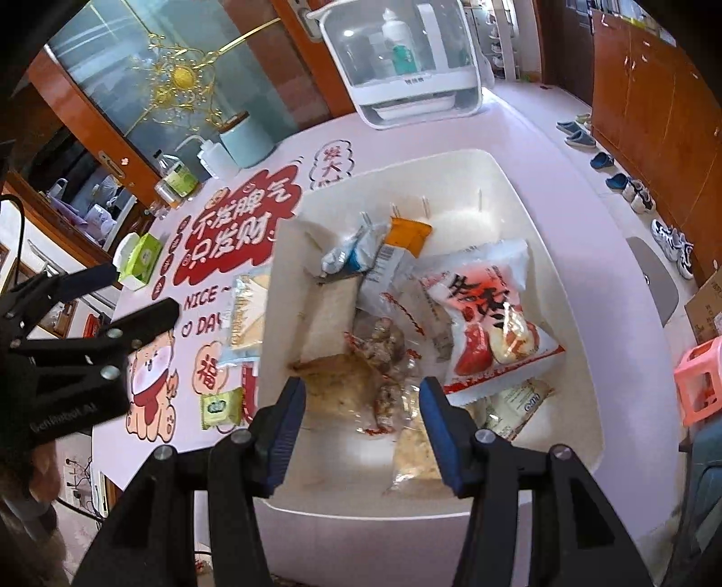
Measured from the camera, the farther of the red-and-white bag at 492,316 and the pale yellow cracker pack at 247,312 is the pale yellow cracker pack.
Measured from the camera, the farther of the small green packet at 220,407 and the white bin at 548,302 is the small green packet.
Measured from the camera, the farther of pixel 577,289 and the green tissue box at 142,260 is the green tissue box at 142,260.
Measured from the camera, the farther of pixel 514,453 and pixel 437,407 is pixel 437,407.
